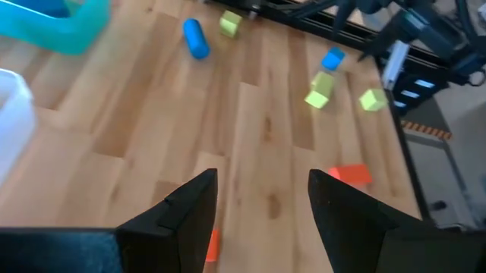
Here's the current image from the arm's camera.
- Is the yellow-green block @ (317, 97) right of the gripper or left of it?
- Right.
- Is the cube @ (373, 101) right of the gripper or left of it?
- Right.
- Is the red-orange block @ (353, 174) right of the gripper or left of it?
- Right.
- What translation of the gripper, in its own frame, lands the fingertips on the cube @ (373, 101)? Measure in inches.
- 9.2 in to the right, then 1.4 in down, then 14.4 in forward.
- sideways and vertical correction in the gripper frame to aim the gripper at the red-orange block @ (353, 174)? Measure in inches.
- 6.1 in to the right, then 4.9 in down.
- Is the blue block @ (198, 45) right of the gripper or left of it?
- Left.
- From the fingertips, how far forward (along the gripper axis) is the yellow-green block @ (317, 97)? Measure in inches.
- 13.0 in.
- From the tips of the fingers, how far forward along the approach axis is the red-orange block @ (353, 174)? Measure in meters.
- 0.236 m.
